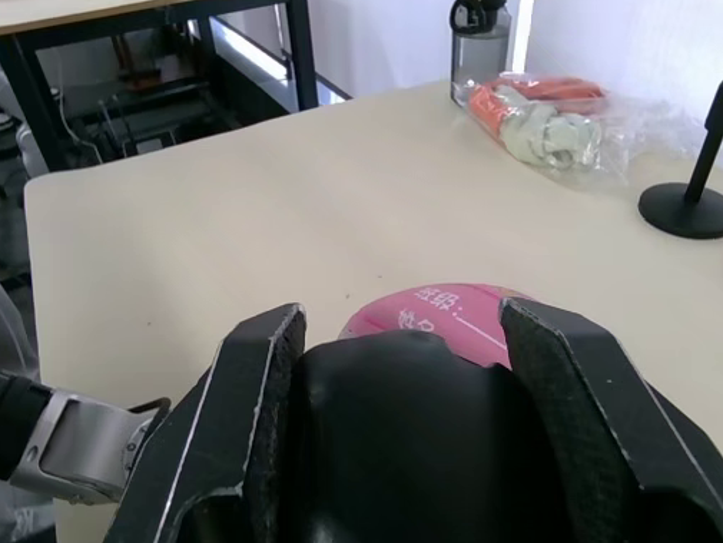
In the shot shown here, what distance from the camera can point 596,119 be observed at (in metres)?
0.714

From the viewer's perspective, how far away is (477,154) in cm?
77.8

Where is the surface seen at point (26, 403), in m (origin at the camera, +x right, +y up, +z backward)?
(-0.203, -0.080, -0.329)

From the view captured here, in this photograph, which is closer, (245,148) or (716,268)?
(716,268)

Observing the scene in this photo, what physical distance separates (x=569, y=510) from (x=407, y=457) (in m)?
0.021

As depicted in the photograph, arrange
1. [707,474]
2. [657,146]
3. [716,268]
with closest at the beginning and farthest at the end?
[707,474] < [716,268] < [657,146]

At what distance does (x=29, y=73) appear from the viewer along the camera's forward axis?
131.5 centimetres

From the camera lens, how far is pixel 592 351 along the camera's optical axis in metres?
0.070

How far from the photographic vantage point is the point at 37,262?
0.640m

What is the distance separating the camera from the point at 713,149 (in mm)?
590

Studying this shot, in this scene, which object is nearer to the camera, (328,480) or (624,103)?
(328,480)

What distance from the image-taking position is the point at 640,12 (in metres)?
0.835

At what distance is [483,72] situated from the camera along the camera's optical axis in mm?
848

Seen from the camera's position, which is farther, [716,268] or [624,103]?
[624,103]

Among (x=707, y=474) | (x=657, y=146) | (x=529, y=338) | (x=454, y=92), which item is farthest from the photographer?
(x=454, y=92)

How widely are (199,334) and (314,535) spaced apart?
497mm

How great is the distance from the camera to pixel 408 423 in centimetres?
7.2

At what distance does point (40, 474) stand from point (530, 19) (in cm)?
104.8

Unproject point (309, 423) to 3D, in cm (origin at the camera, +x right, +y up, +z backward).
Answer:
(-0.7, -2.0, -7.3)

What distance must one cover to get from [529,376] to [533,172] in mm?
693

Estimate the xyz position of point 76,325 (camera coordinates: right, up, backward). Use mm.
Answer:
(-288, -55, -554)

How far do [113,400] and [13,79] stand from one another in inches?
46.49
